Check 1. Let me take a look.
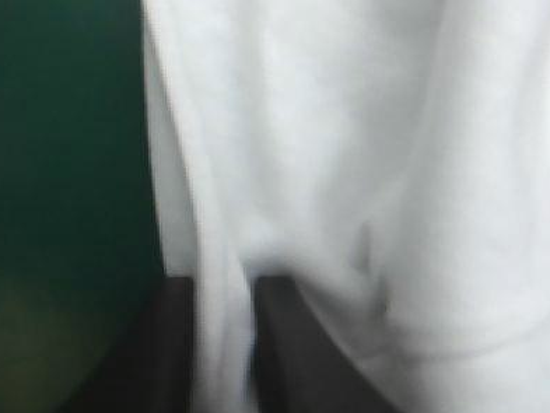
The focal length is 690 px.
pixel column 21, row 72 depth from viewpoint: 11.5 centimeters
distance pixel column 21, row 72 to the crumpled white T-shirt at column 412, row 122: 6.9 centimeters
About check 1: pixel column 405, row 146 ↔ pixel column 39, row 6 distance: 6.8 centimeters
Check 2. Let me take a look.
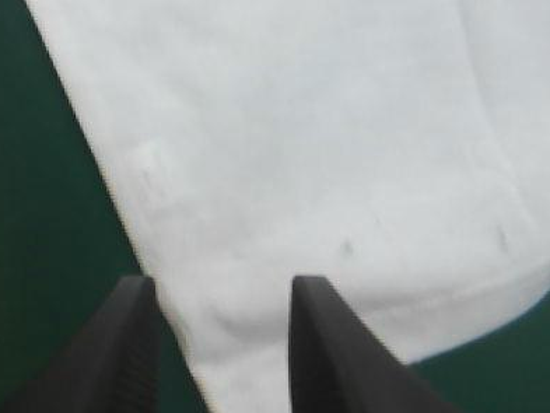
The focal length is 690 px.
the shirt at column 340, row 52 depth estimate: 21.7 centimeters
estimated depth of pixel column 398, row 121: 23.0 centimeters
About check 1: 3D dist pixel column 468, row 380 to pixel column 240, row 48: 6.5 centimeters
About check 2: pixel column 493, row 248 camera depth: 24.3 centimeters
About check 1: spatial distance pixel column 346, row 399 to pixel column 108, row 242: 5.9 centimeters
